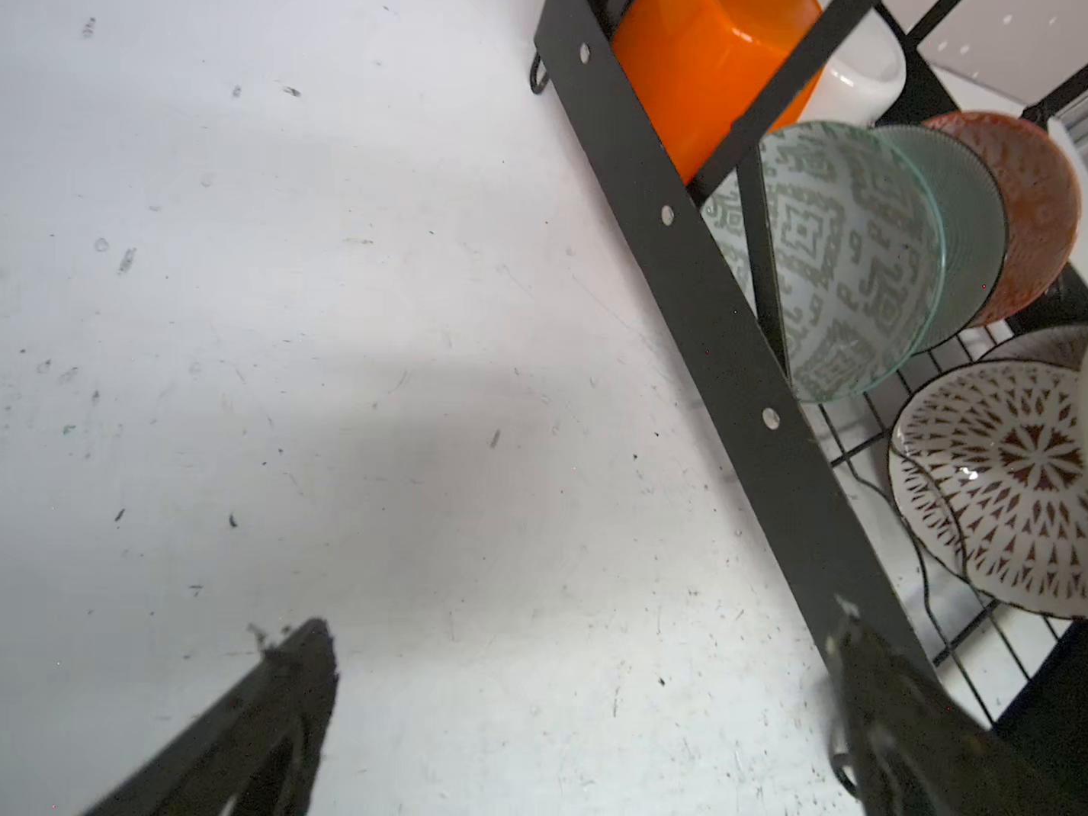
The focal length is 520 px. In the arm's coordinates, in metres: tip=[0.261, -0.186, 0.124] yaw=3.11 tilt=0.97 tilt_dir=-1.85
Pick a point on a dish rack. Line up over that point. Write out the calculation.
Dish rack: at (1068, 687)
Spot straight below the gripper: (466, 632)
Error right in the picture ~ 0.282 m
Error up in the picture ~ -0.025 m
Picture right, in the arm's axes = (cos(yaw), sin(yaw)) = (cos(3.11), sin(3.11)) = (-1.000, 0.032)
Picture up, in the arm's axes = (-sin(yaw), cos(yaw)) = (-0.032, -1.000)
Move = error right * picture right + error up * picture up = 0.282 * (-1.000, 0.032) + (-0.025) * (-0.032, -1.000) = (-0.281, 0.034) m
Target = tip + move = (0.261, -0.186) + (-0.281, 0.034) = (-0.020, -0.152) m
Length of the move = sqrt((-0.281)**2 + 0.034**2) = 0.283 m
Lined up before the move (within 0.02 m)? 0.283 >= 0.02, so no
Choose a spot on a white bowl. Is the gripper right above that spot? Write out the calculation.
White bowl: at (860, 86)
Spot straight below the gripper: (466, 632)
Error right in the picture ~ 0.197 m
Error up in the picture ~ 0.271 m
Picture right, in the arm's axes = (cos(yaw), sin(yaw)) = (cos(3.11), sin(3.11)) = (-1.000, 0.032)
Picture up, in the arm's axes = (-sin(yaw), cos(yaw)) = (-0.032, -1.000)
Move = error right * picture right + error up * picture up = 0.197 * (-1.000, 0.032) + 0.271 * (-0.032, -1.000) = (-0.206, -0.265) m
Target = tip + move = (0.261, -0.186) + (-0.206, -0.265) = (0.055, -0.451) m
Length of the move = sqrt((-0.206)**2 + (-0.265)**2) = 0.336 m
Lined up (within 0.02 m)? 0.336 >= 0.02, so no
